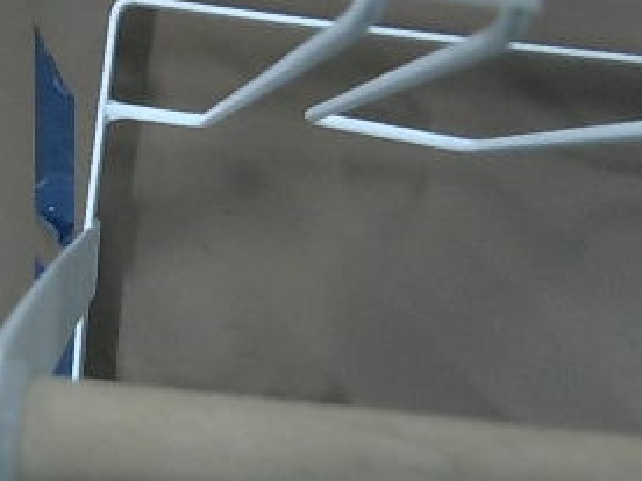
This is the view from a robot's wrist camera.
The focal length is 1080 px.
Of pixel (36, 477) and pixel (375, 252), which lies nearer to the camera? Pixel (36, 477) is in front.
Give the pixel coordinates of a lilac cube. I don't see any lilac cube in this image.
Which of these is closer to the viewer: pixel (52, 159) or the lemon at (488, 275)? I don't see a lemon.
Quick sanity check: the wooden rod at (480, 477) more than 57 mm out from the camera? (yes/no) yes
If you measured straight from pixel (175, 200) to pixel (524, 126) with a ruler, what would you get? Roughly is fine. About 91 mm, straight-line.
